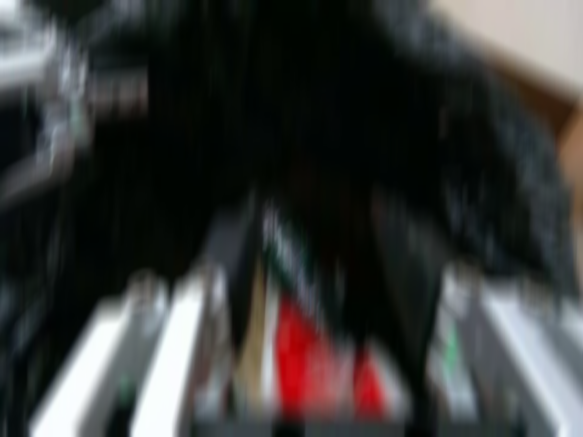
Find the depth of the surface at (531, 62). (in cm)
38.3
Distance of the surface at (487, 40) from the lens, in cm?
42.0
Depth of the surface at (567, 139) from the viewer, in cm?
37.7
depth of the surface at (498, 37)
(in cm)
40.7
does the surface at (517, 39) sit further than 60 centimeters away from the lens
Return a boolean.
False
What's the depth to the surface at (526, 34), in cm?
37.8
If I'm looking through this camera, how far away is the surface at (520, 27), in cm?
38.1
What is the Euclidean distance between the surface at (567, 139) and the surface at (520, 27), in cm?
12.3
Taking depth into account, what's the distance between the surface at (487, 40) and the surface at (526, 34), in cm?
4.9
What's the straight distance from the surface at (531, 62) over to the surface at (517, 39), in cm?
2.9
